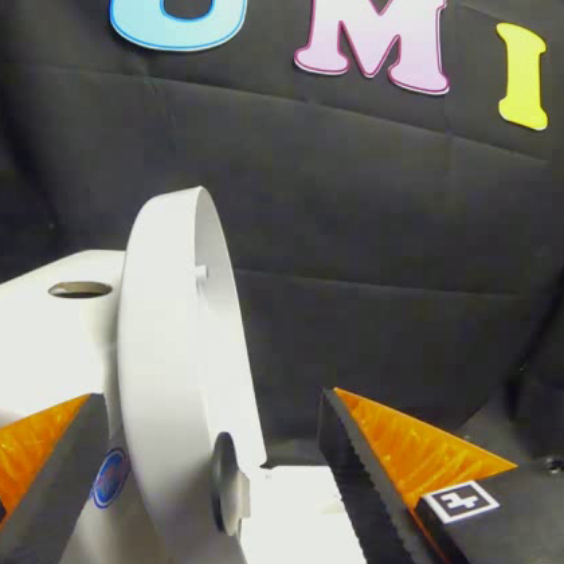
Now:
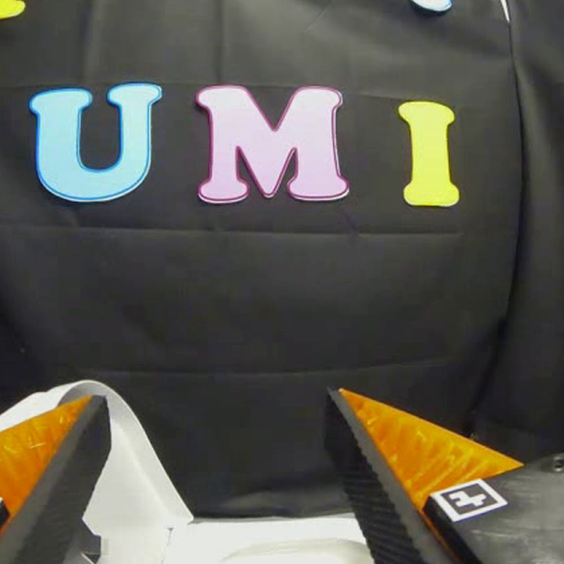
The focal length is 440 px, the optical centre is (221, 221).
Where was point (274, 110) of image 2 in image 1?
out of view
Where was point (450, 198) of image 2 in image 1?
[540, 122]
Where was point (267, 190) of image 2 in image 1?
[368, 69]
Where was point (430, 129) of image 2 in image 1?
[524, 53]
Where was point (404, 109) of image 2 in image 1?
[502, 28]
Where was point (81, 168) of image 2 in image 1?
[163, 15]
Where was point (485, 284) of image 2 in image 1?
[559, 221]
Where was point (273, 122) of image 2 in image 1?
[378, 7]
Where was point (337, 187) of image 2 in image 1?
[438, 82]
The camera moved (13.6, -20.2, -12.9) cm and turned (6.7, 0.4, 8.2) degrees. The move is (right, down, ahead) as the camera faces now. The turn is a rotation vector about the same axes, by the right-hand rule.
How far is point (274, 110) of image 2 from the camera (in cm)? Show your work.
Same point in image 1: out of view, so can't triangulate
Estimated depth ≈ 97.9 cm
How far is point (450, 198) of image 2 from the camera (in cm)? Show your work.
Same point in image 1: (540, 122)
Lens distortion: too large to triangulate
Estimated depth ≈ 97.8 cm
